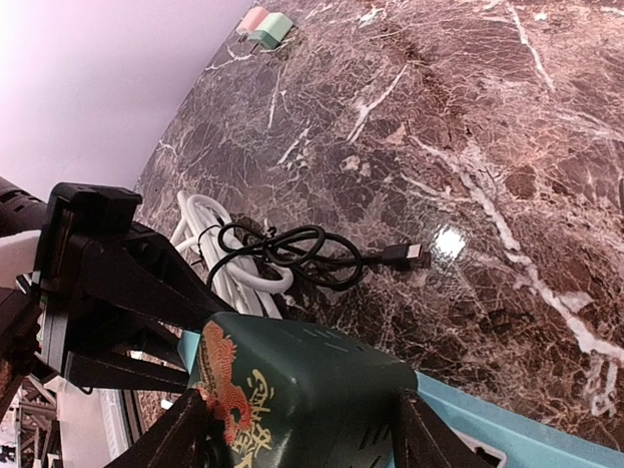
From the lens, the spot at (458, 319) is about 140 mm away.
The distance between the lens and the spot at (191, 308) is 133 mm.
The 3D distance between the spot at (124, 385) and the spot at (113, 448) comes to 333 mm.
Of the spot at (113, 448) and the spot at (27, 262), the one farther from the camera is the spot at (113, 448).
